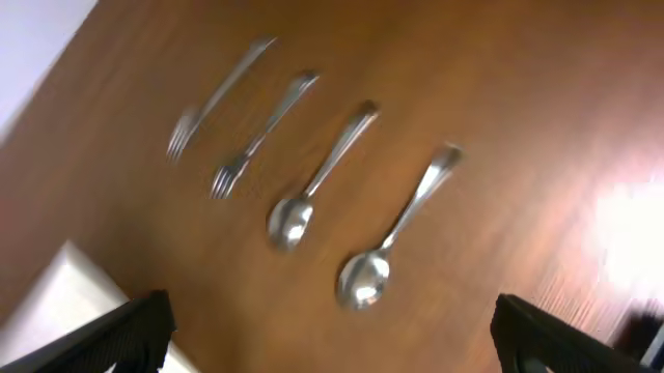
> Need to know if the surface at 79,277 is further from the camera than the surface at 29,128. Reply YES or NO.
NO
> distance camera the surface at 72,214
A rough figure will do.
42 centimeters
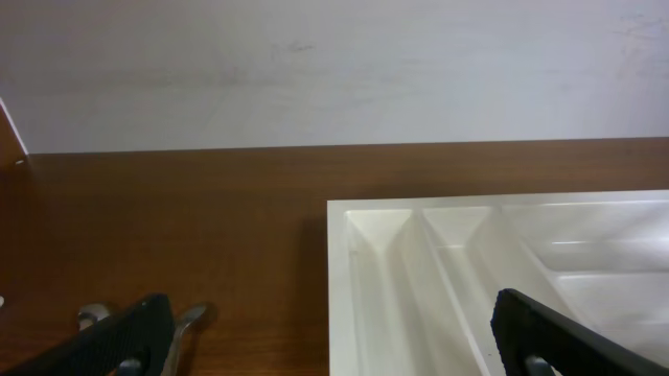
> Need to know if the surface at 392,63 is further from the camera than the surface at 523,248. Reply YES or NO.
YES
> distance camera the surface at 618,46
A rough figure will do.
55 centimeters
